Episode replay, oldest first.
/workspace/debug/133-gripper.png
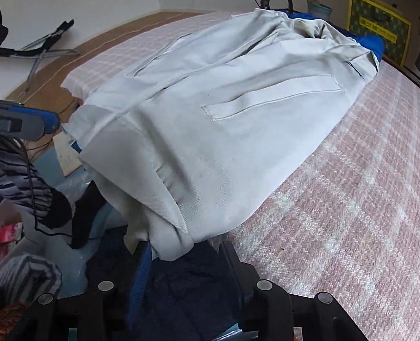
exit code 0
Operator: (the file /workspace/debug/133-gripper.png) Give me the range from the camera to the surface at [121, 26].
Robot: 1888mm
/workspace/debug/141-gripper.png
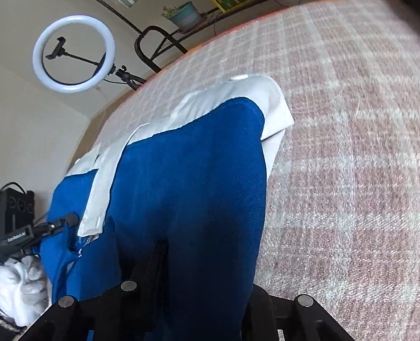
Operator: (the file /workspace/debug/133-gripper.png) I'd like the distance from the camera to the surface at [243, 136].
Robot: 147mm
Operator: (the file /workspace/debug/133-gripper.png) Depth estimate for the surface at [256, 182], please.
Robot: 131mm
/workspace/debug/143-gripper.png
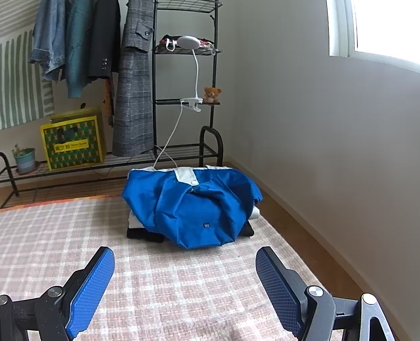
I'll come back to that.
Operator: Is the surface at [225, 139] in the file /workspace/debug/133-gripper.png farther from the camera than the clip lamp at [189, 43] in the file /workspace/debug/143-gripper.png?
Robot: No
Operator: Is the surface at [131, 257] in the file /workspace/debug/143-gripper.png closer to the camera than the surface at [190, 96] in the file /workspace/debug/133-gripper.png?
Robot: No
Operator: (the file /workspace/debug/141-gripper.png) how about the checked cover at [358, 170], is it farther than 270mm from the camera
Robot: No
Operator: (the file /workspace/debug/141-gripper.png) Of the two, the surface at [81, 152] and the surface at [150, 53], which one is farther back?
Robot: The surface at [81, 152]
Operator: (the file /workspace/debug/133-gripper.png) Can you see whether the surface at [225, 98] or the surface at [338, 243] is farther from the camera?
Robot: The surface at [225, 98]
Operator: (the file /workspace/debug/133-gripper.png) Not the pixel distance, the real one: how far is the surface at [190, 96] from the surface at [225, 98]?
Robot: 29mm
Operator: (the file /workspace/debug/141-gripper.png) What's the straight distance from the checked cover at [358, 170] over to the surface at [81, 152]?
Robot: 2392mm
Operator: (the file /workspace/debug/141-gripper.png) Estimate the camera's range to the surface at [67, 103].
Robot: 2140mm
